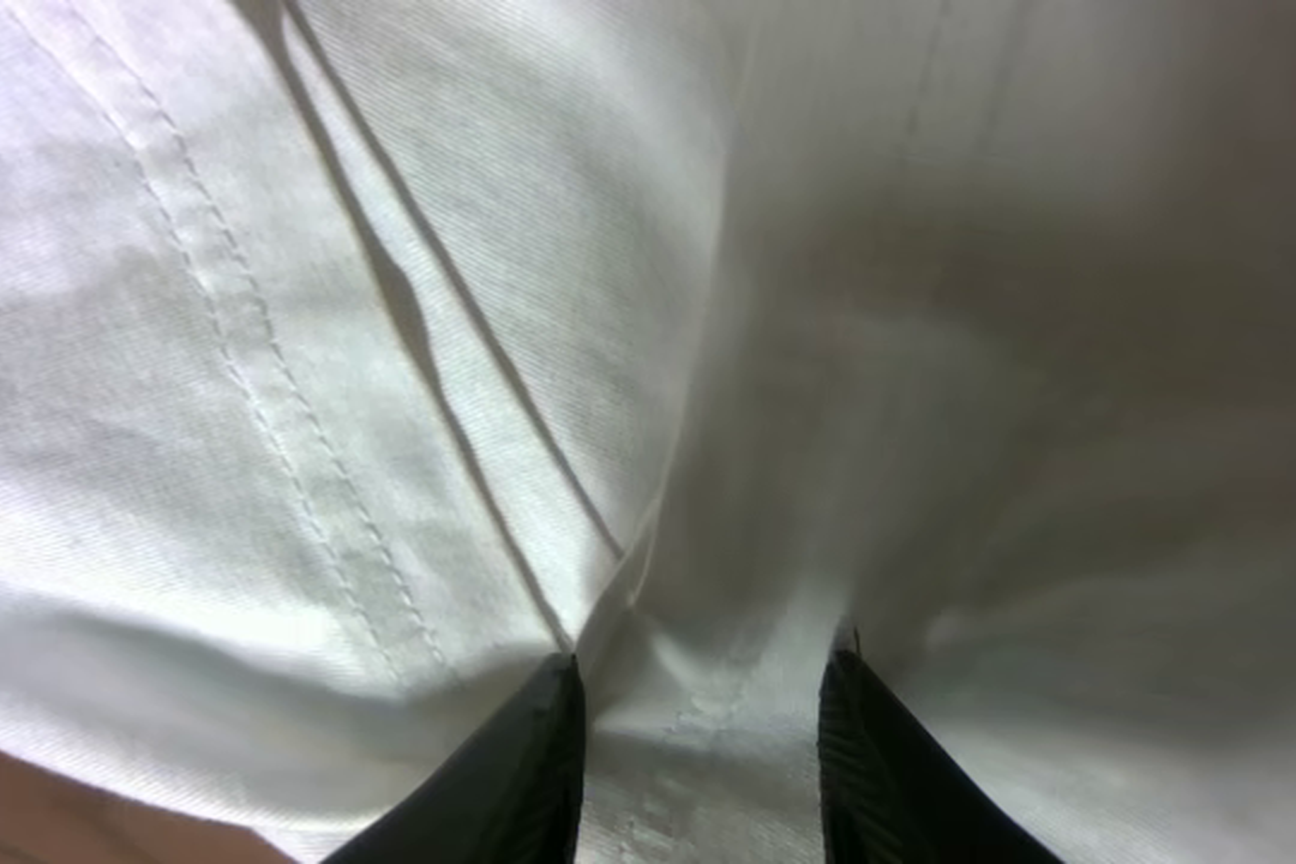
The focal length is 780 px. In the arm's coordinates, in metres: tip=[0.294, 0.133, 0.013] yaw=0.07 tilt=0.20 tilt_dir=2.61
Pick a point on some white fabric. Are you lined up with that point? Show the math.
White fabric: at (1033, 248)
Going straight down, the gripper lands at: (708, 690)
Gap right in the image ≈ 0.034 m
Gap up in the image ≈ 0.055 m
Image right, in the arm's axes = (cos(yaw), sin(yaw)) = (cos(0.07), sin(0.07)) = (0.998, 0.070)
Image up, in the arm's axes = (-sin(yaw), cos(yaw)) = (-0.070, 0.998)
Move = gap right * image right + gap up * image up = 0.034 * (0.998, 0.070) + 0.055 * (-0.070, 0.998) = (0.030, 0.057) m
Target = tip + move = (0.294, 0.133) + (0.030, 0.057) = (0.324, 0.190) m
Length of the move = sqrt(0.030^2 + 0.057^2) = 0.064 m
Lined up (within 0.02 m)? 0.064 >= 0.02, so no
